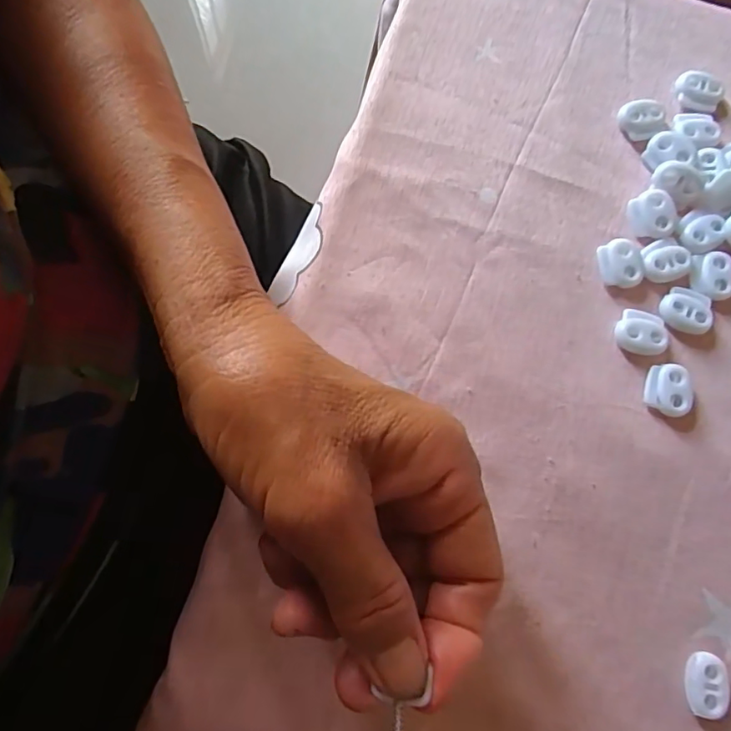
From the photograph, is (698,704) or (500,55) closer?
(698,704)

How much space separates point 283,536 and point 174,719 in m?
0.113

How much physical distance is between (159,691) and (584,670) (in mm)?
163

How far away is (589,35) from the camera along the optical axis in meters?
0.273

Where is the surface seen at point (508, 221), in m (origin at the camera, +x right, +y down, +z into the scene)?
(0.065, -0.066, 0.252)

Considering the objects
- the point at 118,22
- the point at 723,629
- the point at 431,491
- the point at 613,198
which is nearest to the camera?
the point at 431,491

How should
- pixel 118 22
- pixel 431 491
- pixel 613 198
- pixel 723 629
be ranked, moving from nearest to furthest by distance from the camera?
1. pixel 431 491
2. pixel 118 22
3. pixel 723 629
4. pixel 613 198

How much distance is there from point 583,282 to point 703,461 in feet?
0.295

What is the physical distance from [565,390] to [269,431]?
0.144 m

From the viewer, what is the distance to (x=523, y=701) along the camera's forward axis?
8.60 inches

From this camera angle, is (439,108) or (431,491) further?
(439,108)

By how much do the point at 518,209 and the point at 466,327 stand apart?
0.062 m

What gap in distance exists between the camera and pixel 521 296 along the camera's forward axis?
0.247 m

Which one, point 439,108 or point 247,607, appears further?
point 439,108

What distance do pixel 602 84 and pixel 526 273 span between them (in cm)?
10.8

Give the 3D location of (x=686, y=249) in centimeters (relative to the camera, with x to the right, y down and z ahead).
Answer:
(14.4, -5.2, 25.1)

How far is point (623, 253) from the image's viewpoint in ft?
0.815

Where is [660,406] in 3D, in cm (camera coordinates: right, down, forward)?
(12.4, 1.7, 23.9)

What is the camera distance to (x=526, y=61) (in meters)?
0.269

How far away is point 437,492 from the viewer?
168mm

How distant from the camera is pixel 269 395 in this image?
15.0 cm

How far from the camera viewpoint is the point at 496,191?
255mm

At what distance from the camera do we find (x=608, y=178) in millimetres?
260
